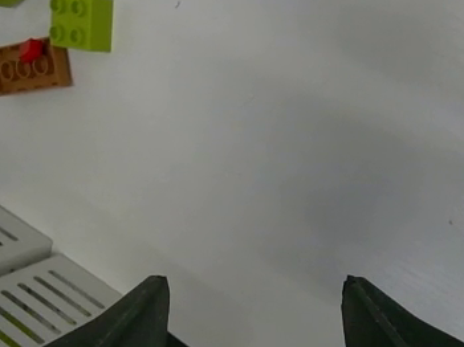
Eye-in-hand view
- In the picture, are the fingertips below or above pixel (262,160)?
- Below
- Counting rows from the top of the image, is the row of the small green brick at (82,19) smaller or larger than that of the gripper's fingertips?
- Smaller
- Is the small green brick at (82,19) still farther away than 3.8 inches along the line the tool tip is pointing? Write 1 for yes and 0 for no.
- 1
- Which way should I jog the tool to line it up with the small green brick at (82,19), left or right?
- Left
